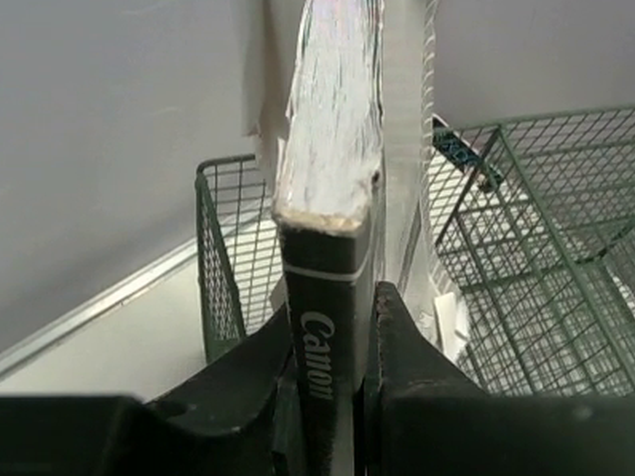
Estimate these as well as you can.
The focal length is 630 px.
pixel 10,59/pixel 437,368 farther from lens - pixel 10,59
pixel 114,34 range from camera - 39 cm
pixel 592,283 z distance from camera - 60 cm
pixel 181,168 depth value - 54 cm
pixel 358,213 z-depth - 7 cm
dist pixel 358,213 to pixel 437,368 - 3 cm
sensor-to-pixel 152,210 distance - 55 cm
